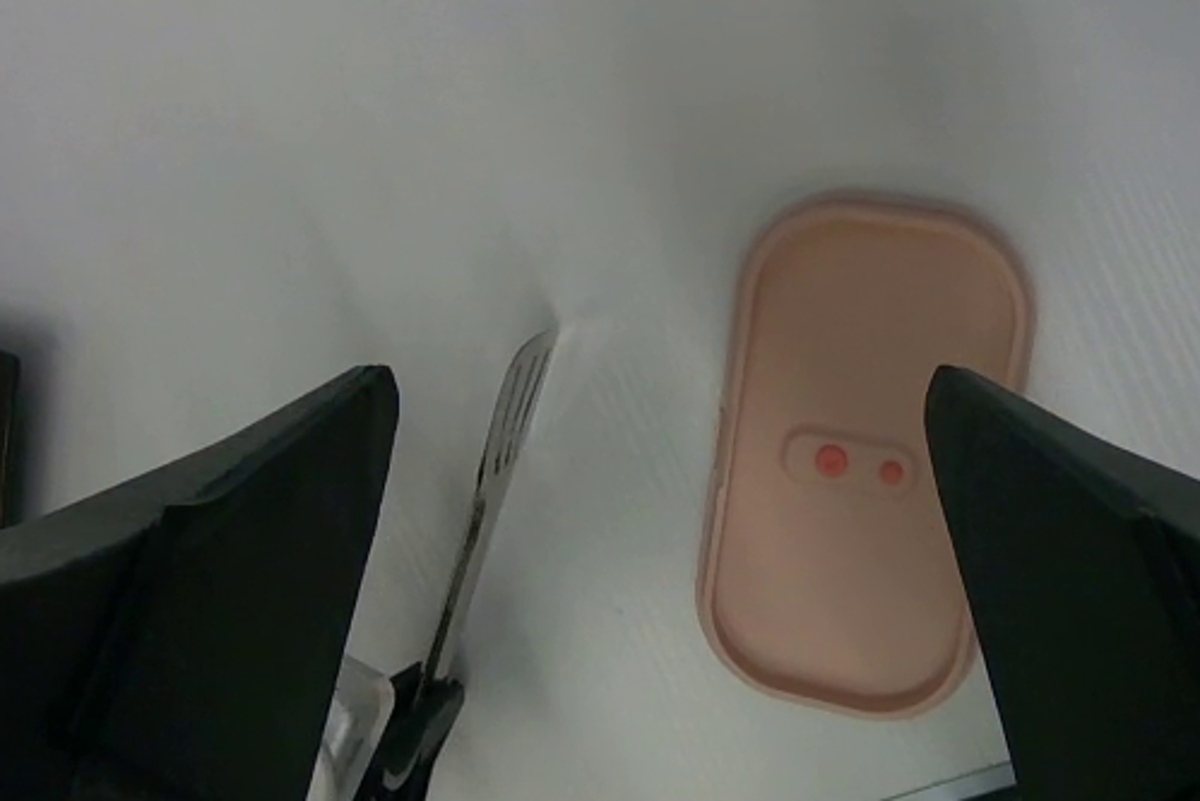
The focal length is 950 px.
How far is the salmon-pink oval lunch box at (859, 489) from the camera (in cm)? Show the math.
Real size: about 18.6 cm
Endpoints: (828, 705), (900, 205)
Size in the image = sqrt((900 - 828)^2 + (705 - 205)^2) = 505 px
Distance = focal length * real size / size in the image = 950 * 18.6 / 505 = 35.0 cm
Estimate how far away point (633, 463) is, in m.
0.359
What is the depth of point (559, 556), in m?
0.370
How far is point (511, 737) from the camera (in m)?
0.381
